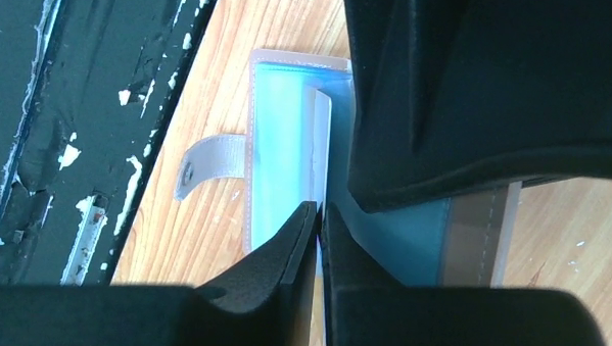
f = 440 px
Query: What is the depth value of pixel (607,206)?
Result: 20.5 cm
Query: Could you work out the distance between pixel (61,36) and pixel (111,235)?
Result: 10.3 cm
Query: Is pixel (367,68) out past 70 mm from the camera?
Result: yes
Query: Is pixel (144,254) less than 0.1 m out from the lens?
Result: no
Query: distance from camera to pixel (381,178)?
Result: 10.6 cm
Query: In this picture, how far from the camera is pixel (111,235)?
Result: 24.1 cm
